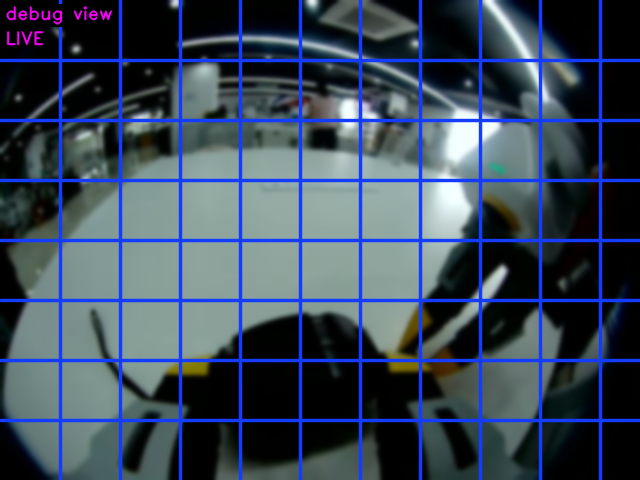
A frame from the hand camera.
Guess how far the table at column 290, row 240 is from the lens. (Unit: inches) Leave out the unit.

11.3

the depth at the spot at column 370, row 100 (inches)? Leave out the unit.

117.3

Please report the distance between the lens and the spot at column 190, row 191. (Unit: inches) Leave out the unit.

15.9

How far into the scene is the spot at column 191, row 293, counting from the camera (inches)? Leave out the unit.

7.5

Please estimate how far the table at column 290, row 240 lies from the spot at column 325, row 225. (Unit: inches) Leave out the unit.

2.9

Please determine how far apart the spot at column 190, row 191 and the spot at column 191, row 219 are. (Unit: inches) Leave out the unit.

5.6

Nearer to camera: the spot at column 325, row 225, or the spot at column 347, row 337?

spot at column 347, row 337

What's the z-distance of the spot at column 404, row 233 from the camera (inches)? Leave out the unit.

13.7

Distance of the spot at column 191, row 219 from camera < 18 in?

Yes.

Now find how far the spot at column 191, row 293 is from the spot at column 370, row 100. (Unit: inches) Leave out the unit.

162.0

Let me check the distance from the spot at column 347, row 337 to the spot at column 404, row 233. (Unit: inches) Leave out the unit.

12.4

